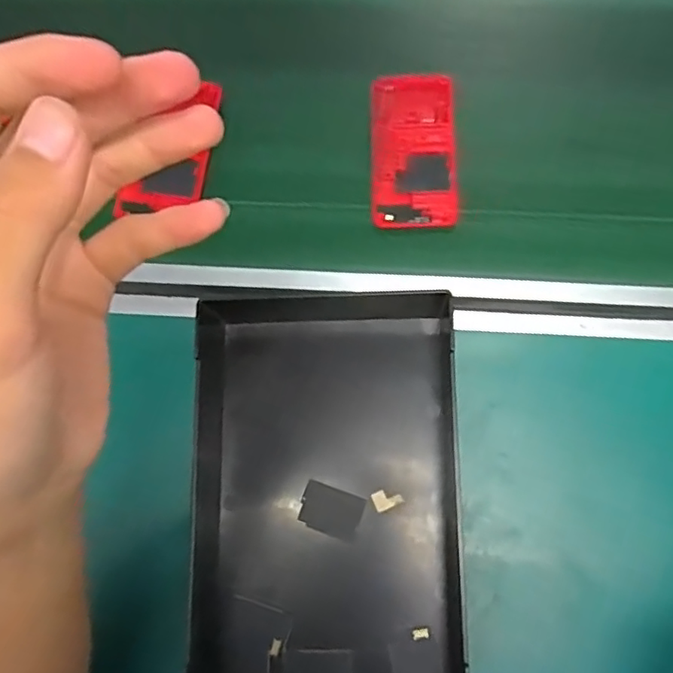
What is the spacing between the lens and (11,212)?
15.2cm

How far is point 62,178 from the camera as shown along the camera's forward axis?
15.8cm

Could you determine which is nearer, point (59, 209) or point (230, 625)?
point (59, 209)

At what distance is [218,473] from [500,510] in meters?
0.191

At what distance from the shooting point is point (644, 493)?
15.37 inches

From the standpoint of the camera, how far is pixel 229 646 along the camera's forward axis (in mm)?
373

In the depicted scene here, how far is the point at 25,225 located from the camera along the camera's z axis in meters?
0.154

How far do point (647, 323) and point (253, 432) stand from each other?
0.932 ft

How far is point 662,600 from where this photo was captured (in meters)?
0.375

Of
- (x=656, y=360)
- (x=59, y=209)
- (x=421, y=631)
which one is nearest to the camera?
(x=59, y=209)

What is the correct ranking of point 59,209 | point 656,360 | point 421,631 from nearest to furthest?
point 59,209, point 421,631, point 656,360

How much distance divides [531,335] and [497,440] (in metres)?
0.076

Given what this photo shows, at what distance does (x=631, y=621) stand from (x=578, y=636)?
3.7cm

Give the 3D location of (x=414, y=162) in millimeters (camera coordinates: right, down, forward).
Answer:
(58, -128, 447)

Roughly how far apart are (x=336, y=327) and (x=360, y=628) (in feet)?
0.643

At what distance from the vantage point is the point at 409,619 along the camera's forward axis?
1.210 ft

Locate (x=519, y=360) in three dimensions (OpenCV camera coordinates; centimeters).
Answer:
(12.7, 1.7, 40.8)

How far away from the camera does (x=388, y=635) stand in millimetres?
367

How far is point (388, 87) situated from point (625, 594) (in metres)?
0.404

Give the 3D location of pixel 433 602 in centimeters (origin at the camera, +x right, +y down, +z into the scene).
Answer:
(6.2, 17.0, 37.0)

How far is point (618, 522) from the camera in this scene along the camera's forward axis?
1.260ft

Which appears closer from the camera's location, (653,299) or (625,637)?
(625,637)
